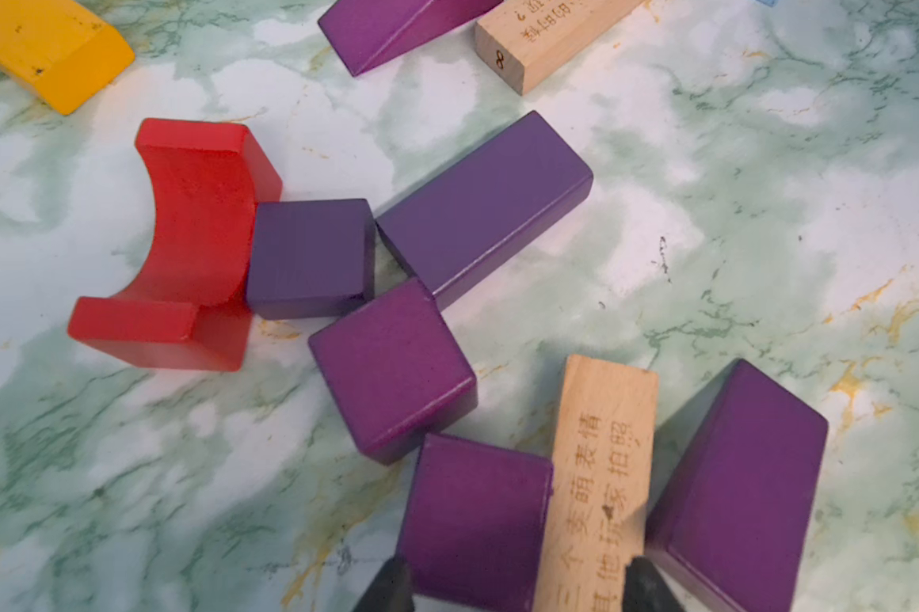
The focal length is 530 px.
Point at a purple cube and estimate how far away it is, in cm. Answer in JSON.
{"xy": [473, 522], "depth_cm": 11.3}
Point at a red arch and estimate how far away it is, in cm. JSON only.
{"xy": [193, 234], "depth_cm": 14.7}
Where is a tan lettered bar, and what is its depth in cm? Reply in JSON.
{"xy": [593, 539], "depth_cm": 12.5}
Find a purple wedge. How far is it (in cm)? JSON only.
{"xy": [739, 497], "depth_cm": 12.7}
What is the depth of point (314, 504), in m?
0.137
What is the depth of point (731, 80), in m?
0.197
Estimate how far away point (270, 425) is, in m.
0.144
